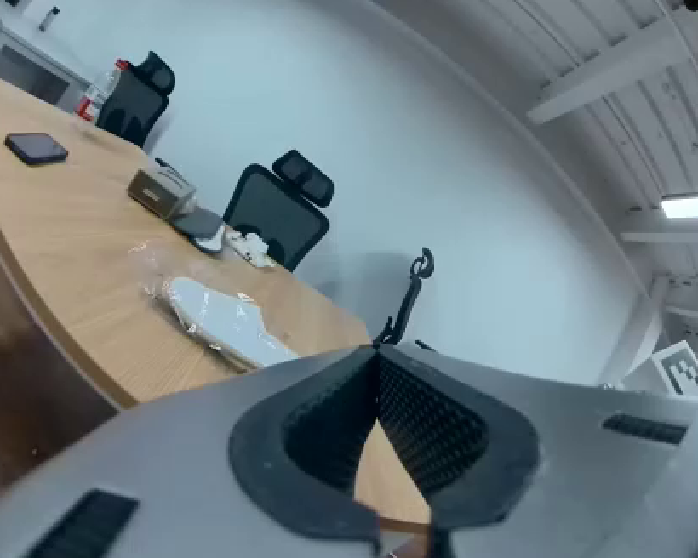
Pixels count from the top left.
How far off is the spot at pixel column 154, row 43 from whoever took this picture? Report lengths in metres. Roughly is fine. Answer in JSON. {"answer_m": 1.2}
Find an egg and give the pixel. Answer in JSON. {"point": null}
Please estimate how far the spot at pixel column 566, row 252 lies from the bagged shoe at column 225, row 318. Report lengths in metres. Roughly is fine. Answer in JSON. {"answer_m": 2.8}
Depth of the spot at pixel column 552, row 317 from the viewer? Report lengths in metres. Roughly is fine. Answer in JSON. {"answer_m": 2.1}
